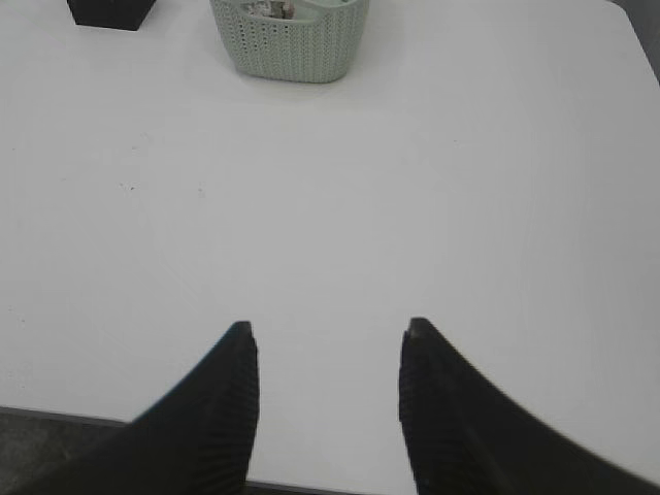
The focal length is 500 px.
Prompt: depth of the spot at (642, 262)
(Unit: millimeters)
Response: That's 403 mm.

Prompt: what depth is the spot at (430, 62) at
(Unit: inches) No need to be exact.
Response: 22 in or so.

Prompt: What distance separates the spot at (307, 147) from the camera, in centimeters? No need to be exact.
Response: It's about 47 cm away.

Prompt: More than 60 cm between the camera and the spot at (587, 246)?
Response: no

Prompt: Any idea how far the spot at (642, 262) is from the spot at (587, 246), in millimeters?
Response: I'd say 42 mm.

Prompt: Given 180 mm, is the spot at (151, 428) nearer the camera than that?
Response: yes

